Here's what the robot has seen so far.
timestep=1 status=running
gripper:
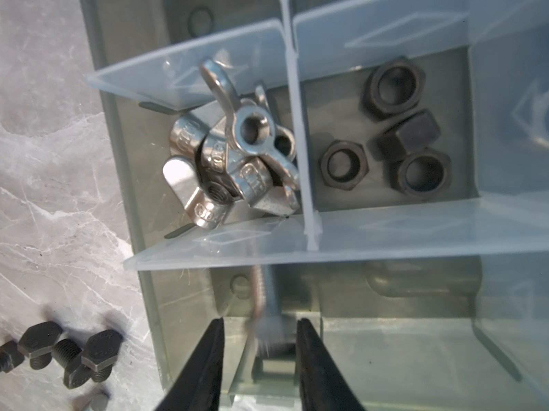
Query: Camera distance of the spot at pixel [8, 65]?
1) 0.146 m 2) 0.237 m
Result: 1
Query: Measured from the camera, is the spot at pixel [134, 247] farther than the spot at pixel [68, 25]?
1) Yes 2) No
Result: 2
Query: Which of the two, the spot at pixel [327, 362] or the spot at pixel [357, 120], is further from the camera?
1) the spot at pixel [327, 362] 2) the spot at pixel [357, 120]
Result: 2
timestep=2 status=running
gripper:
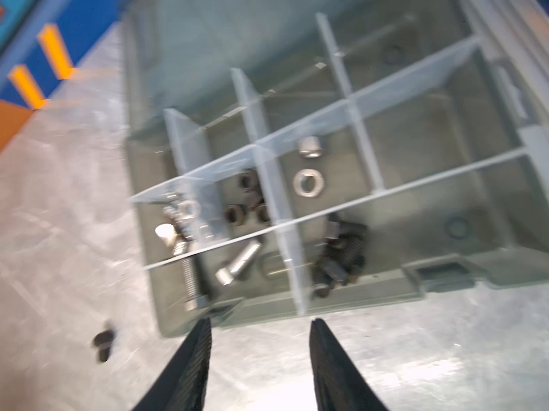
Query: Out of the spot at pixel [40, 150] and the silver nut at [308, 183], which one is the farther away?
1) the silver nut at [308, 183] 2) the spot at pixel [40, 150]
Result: 2
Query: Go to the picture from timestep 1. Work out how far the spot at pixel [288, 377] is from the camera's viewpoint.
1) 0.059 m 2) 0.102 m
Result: 2
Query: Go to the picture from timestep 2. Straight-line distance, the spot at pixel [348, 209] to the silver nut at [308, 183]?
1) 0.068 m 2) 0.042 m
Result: 2
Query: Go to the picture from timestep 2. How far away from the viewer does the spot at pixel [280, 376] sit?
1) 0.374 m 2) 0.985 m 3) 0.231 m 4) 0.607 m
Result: 3
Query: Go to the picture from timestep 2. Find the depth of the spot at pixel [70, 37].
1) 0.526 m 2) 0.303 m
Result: 2
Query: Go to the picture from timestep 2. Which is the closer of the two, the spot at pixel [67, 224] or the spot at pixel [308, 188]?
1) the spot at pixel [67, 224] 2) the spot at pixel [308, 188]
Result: 2
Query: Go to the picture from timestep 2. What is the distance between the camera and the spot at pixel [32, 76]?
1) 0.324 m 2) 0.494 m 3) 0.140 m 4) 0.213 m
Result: 1
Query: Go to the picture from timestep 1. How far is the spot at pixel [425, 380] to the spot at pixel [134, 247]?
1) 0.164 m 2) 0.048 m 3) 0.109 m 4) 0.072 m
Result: 1
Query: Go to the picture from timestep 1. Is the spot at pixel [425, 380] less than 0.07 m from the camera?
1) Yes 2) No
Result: 2
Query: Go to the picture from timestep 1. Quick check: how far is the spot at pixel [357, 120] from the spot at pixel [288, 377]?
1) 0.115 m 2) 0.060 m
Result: 1
